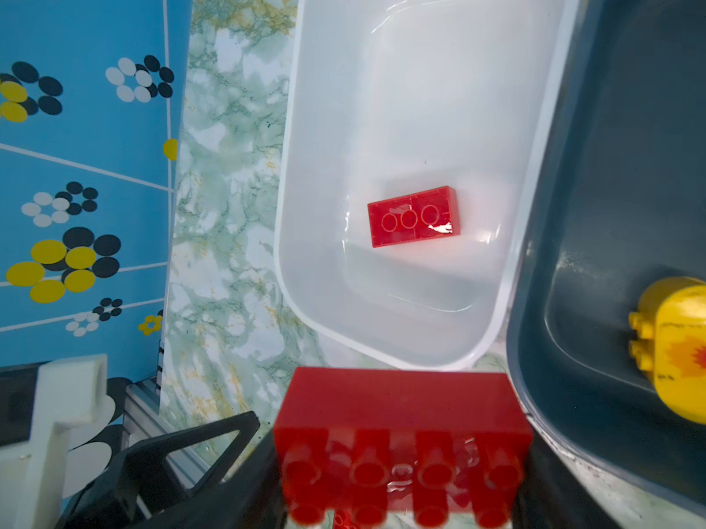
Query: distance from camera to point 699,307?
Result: 12.0cm.
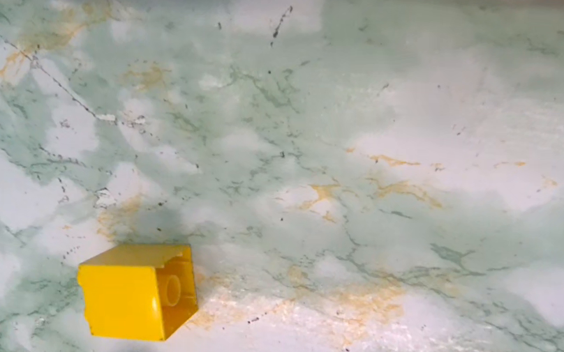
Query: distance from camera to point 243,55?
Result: 19.8cm.
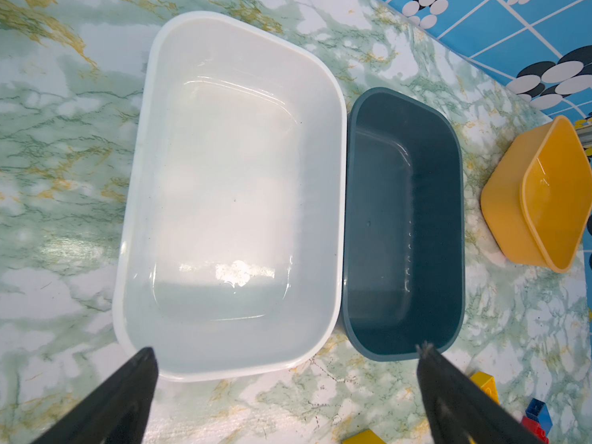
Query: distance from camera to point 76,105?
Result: 20.2cm.
